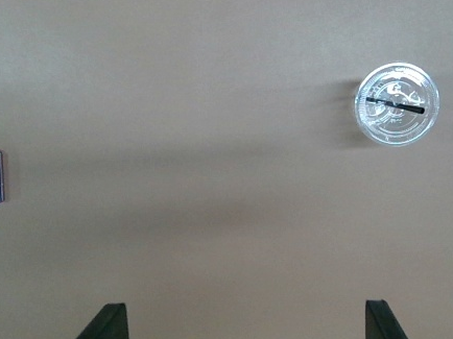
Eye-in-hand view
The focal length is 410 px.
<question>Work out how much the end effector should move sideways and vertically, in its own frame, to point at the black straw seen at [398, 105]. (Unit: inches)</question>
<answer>right by 6.3 inches; up by 3.5 inches</answer>
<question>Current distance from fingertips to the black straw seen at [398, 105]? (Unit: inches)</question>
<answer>14.5 inches</answer>
